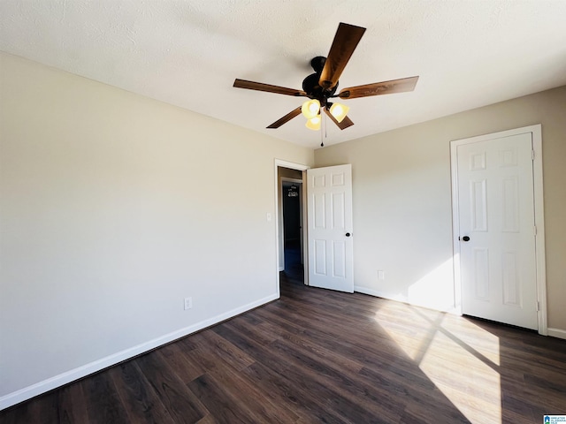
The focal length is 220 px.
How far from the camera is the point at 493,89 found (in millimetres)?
2178

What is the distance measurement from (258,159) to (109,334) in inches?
98.6

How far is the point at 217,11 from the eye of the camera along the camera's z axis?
4.24 feet

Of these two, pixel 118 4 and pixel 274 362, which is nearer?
pixel 118 4

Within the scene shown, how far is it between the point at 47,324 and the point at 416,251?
3.85m

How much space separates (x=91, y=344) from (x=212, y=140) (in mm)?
2265

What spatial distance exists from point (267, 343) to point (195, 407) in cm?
84

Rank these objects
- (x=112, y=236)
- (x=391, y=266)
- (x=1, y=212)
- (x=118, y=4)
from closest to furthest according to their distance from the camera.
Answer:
(x=118, y=4)
(x=1, y=212)
(x=112, y=236)
(x=391, y=266)

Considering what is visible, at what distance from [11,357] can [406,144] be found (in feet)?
14.4

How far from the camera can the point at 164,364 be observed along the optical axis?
1949mm

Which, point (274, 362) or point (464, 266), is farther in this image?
point (464, 266)

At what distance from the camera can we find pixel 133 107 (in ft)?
6.89

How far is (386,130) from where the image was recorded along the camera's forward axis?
3.21m

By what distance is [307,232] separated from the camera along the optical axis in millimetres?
3979

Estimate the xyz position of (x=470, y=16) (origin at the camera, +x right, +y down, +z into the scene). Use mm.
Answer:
(1139, -1193, 1350)

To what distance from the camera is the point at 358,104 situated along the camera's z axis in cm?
242

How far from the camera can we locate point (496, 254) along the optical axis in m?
2.47

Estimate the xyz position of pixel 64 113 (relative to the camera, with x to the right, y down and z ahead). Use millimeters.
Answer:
(-1746, -787, 1768)

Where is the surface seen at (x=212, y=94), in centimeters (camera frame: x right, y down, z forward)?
(-69, -116, 219)

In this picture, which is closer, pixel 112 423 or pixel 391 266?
pixel 112 423

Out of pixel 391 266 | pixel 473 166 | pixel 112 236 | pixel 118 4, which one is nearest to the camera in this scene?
pixel 118 4

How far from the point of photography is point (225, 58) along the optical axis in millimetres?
1687

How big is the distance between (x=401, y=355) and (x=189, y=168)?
110 inches
